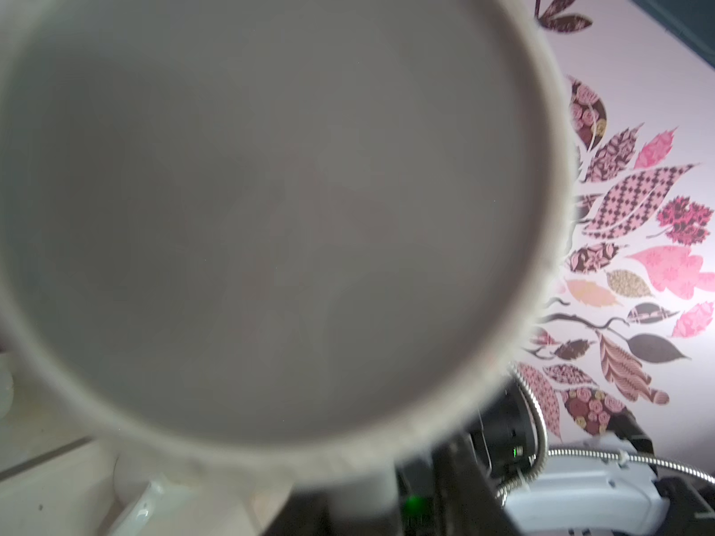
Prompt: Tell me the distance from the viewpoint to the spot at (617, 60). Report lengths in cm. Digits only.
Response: 53.0

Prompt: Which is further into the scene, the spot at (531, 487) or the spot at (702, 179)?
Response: spot at (702, 179)

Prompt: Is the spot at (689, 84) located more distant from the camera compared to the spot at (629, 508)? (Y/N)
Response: Y

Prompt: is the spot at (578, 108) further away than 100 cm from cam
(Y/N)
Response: N

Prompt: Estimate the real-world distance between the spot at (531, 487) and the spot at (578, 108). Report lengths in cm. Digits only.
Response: 65.3

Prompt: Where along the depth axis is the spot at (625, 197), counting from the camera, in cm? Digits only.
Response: 53.0

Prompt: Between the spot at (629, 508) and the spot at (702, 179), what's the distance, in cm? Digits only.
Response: 58.8

